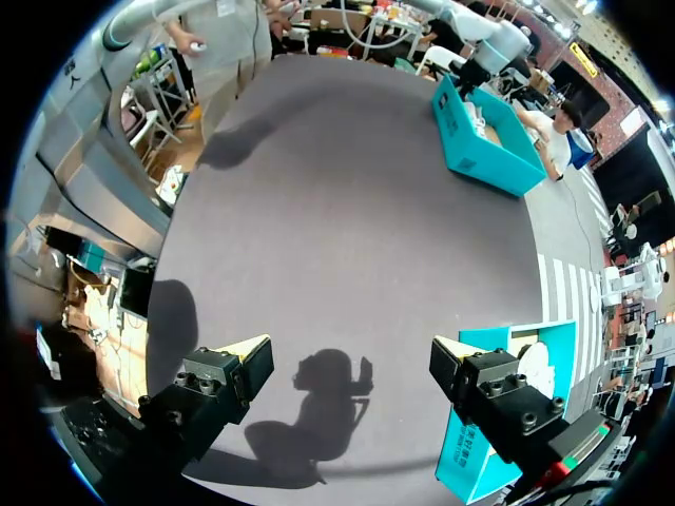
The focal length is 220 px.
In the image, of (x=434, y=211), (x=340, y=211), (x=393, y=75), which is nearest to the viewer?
(x=340, y=211)

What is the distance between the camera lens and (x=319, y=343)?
0.356 meters

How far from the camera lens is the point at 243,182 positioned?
0.416 meters

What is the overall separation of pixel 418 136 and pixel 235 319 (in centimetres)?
63.4

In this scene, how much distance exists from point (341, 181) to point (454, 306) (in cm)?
35.1

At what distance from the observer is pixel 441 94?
1.775 ft

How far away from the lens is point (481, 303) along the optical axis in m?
0.428

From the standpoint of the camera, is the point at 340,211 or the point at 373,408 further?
the point at 340,211

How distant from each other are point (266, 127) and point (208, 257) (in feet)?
1.187

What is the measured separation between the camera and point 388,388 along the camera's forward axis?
1.148 ft

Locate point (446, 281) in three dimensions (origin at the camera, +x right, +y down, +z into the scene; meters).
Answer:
(0.194, 0.047, 0.428)

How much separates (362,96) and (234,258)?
1.988 ft

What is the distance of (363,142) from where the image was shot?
498 mm

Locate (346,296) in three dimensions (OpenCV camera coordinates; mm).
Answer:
(-11, 66, 387)

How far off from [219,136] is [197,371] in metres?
0.604

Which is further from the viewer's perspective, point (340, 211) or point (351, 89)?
point (351, 89)

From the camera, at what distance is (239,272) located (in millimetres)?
365

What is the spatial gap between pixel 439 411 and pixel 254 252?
479 mm

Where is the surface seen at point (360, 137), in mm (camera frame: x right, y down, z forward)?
(19, -309, 503)

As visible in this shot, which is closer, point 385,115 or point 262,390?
point 262,390

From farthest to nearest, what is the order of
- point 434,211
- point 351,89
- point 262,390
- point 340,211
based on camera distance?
point 351,89 → point 434,211 → point 340,211 → point 262,390

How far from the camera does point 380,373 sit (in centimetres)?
35.6

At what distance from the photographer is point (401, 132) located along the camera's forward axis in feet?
1.761
